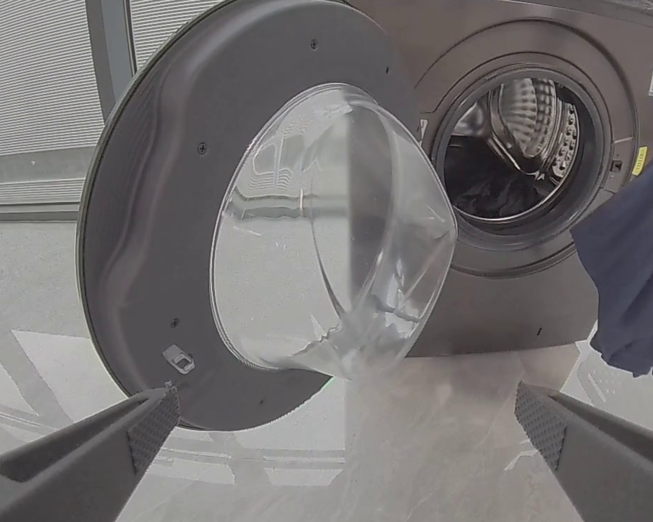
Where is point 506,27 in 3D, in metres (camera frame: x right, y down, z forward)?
(0.259, -0.329, 0.418)

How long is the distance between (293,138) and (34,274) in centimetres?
125.7

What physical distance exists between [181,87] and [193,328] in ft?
0.551

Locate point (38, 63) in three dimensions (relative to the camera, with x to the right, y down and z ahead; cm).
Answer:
(-111.0, -70.5, 103.8)

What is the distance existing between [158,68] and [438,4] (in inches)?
16.05

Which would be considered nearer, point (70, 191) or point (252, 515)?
point (252, 515)

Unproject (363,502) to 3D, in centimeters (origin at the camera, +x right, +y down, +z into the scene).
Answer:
(5.7, 40.6, 55.7)

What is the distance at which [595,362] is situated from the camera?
2.427 feet

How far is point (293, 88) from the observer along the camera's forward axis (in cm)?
25.8

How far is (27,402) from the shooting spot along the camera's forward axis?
0.668 meters

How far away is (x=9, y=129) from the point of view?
3.892 feet

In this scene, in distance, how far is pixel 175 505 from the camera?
0.546 metres

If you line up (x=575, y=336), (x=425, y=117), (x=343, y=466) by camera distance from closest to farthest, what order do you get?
1. (x=425, y=117)
2. (x=343, y=466)
3. (x=575, y=336)

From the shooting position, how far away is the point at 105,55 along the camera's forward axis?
97.3cm

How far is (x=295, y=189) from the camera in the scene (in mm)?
271

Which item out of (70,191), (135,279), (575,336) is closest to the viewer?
(135,279)

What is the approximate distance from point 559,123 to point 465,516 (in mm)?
747

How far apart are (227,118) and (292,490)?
602 millimetres

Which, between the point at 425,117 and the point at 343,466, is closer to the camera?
the point at 425,117

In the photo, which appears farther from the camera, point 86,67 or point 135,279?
point 86,67

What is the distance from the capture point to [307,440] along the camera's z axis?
0.659 meters

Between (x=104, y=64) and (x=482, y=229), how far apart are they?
48.71 inches

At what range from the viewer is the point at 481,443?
627mm
